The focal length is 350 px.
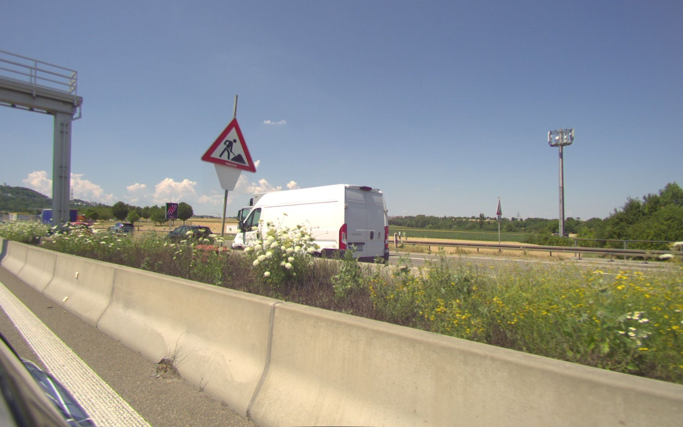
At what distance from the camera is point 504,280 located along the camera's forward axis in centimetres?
1041

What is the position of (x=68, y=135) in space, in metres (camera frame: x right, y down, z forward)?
(-10.81, -3.03, 14.35)

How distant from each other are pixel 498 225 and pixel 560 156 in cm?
6747

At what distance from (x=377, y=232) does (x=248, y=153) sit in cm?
322

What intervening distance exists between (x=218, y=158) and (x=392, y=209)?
394 centimetres

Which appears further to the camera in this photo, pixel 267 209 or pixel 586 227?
pixel 586 227

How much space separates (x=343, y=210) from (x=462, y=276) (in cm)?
495

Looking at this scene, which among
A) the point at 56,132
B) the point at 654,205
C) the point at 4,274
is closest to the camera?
the point at 4,274

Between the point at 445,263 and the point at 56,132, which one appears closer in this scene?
the point at 445,263

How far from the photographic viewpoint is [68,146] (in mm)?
14370

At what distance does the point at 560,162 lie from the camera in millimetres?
75823

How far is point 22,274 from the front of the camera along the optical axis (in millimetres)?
9082

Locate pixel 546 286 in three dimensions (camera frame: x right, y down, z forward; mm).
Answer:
(5585, 1909, 9416)

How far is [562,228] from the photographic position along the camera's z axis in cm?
7509

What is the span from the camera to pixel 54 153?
46.6ft

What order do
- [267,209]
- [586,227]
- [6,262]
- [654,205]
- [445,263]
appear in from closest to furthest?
[445,263] → [6,262] → [267,209] → [654,205] → [586,227]

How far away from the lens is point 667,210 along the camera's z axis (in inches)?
1145

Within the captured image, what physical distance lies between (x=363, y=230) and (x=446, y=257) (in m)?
4.52

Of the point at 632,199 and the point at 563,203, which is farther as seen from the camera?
the point at 563,203

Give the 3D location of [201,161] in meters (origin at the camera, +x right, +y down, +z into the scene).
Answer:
(-2.68, -0.97, 7.05)

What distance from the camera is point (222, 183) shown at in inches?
277

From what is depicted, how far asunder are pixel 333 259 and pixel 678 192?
121ft

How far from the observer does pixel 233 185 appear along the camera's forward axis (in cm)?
718
